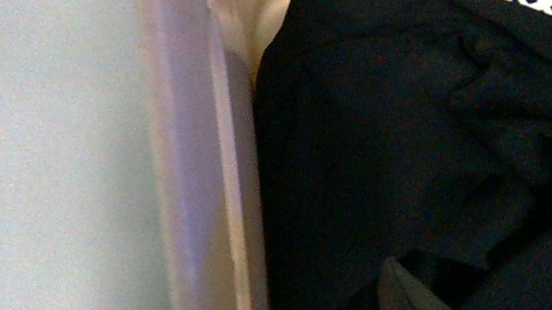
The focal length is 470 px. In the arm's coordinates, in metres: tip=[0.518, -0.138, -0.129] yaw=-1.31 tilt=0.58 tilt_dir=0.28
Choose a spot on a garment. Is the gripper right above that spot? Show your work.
Garment: at (447, 110)
Going straight down, the gripper lands at: (278, 235)
Offset right in the picture ≈ 0.078 m
Offset up in the picture ≈ 0.063 m
Picture right, in the arm's axes = (cos(yaw), sin(yaw)) = (cos(-1.31), sin(-1.31)) = (0.258, -0.966)
Picture up, in the arm's axes = (-sin(yaw), cos(yaw)) = (0.966, 0.258)
Move = offset right · picture right + offset up · picture up = 0.078 · (0.258, -0.966) + 0.063 · (0.966, 0.258) = (0.081, -0.059) m
Target = tip + move = (0.518, -0.138) + (0.081, -0.059) = (0.599, -0.197) m
Length of the move = √(0.081² + (-0.059)²) = 0.100 m
Lined up (within 0.02 m)? 0.100 ≥ 0.02, so no
